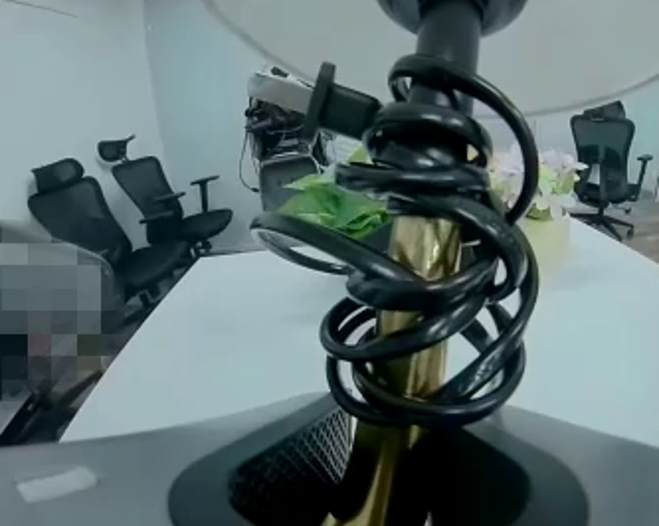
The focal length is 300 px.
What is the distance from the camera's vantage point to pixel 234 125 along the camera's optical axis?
2.25m

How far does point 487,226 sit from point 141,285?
1611mm

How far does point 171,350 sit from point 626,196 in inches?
106.15

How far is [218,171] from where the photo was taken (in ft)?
7.92

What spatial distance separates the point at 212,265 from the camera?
0.61m

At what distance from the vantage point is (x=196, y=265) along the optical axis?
24.36 inches

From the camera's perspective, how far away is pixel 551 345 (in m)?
0.27

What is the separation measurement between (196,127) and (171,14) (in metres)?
0.96

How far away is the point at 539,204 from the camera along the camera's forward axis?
1.157ft

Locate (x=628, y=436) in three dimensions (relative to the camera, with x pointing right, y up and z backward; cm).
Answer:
(24.4, -15.6, -15.7)

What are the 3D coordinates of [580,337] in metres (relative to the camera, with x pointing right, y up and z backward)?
(0.287, -0.092, -0.267)

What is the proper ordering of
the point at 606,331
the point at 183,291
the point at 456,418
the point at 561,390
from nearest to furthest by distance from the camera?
the point at 456,418, the point at 561,390, the point at 606,331, the point at 183,291

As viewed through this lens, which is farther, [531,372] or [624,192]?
[624,192]

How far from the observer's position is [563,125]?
198.7 cm

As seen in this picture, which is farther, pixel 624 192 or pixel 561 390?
pixel 624 192

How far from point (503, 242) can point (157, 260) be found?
5.797 feet

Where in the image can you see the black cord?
[430,301]

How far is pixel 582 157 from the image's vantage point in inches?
65.16
